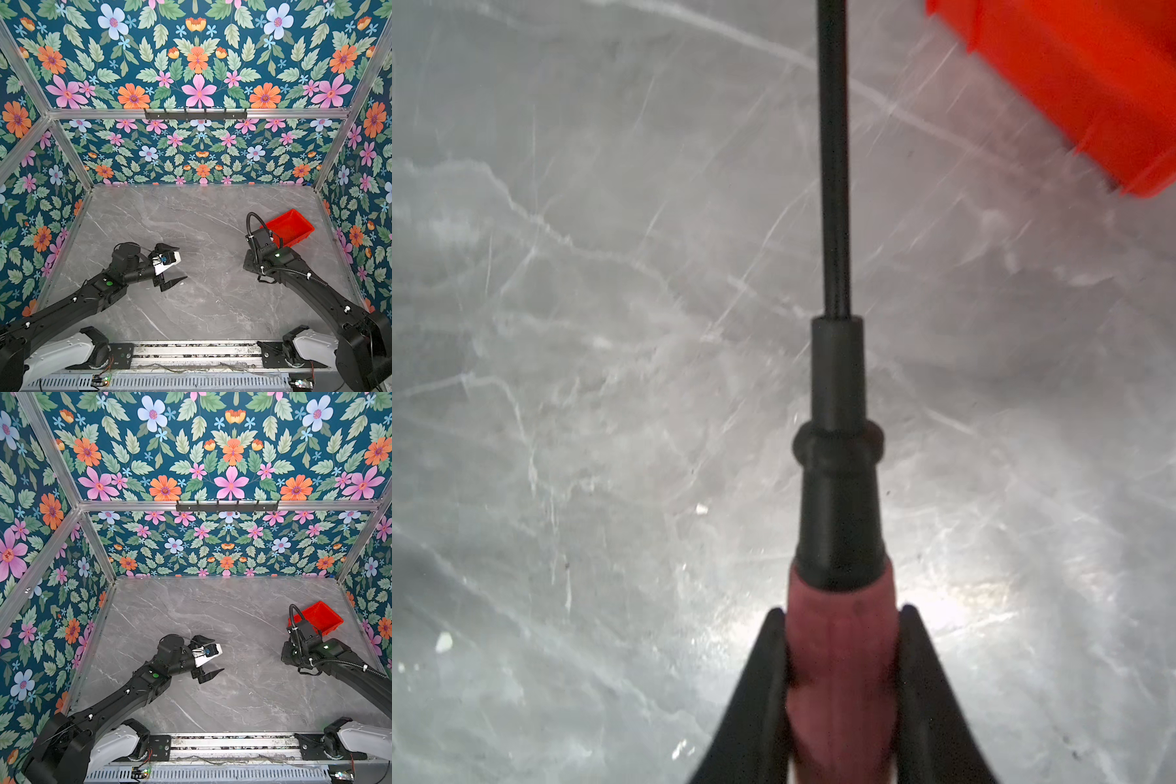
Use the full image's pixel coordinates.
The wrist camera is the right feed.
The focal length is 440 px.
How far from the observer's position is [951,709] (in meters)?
0.056

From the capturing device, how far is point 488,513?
25.0 centimetres

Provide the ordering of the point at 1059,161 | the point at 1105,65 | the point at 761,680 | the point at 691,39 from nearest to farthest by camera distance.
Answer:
the point at 761,680 < the point at 1105,65 < the point at 1059,161 < the point at 691,39

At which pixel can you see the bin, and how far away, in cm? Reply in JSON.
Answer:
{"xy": [1167, 83], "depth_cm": 10.6}

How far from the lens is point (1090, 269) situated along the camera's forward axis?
0.159 meters

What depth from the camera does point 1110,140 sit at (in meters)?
0.140

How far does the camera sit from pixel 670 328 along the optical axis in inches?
8.36

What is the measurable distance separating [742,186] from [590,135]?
8.4 centimetres

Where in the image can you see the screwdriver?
(839, 475)

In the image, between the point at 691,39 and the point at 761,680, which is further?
the point at 691,39

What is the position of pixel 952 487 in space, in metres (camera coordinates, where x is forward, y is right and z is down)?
(0.178, 0.071, 0.036)

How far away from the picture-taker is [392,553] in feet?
0.891

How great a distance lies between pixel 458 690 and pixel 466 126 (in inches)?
11.23

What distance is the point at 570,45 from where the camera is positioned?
221 millimetres

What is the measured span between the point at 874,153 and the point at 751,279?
7.2cm

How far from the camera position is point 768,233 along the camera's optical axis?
0.196 meters

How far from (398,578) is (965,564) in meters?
0.311

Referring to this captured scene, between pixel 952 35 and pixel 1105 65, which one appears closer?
pixel 1105 65

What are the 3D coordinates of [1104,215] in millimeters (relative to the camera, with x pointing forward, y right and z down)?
(156, 122, -63)
